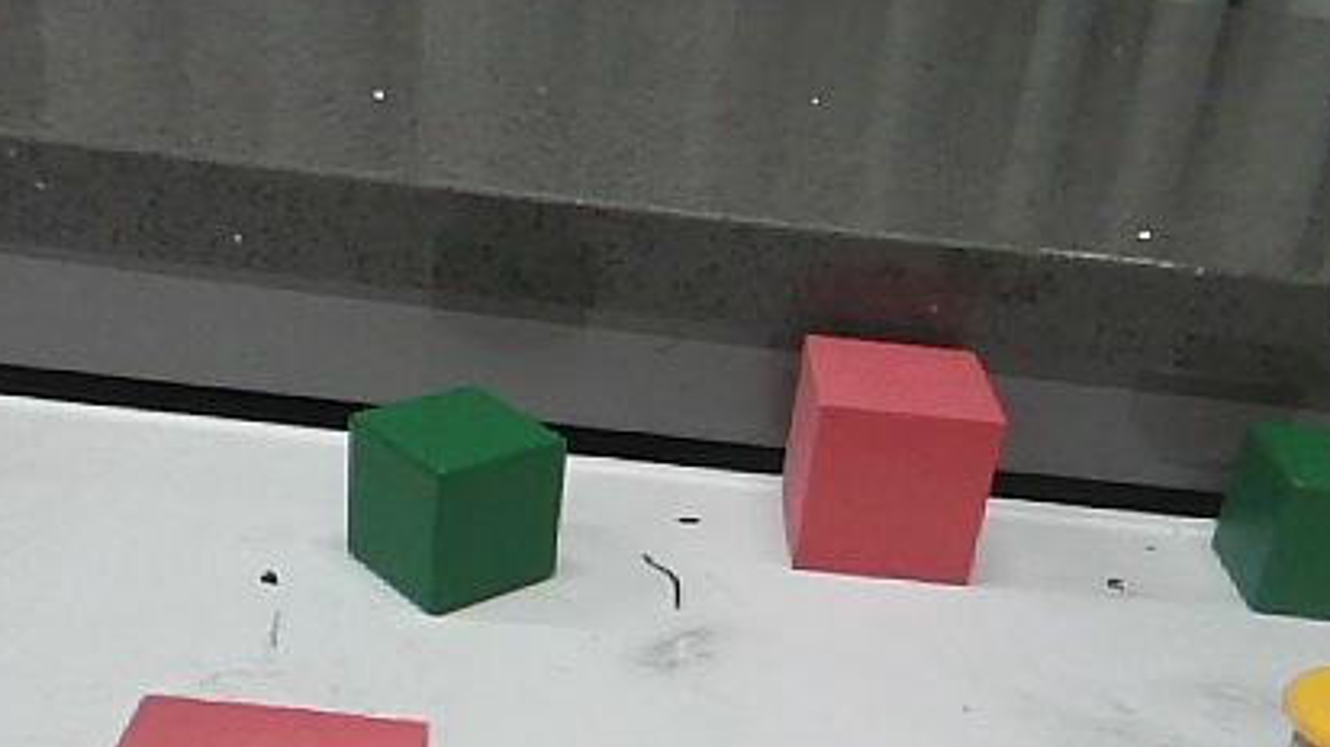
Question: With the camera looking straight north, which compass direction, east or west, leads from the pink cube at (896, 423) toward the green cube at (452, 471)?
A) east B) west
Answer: B

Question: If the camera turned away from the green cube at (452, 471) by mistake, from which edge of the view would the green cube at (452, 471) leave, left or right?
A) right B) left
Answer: B

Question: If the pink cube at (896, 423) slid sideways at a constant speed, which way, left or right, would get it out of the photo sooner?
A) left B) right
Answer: B

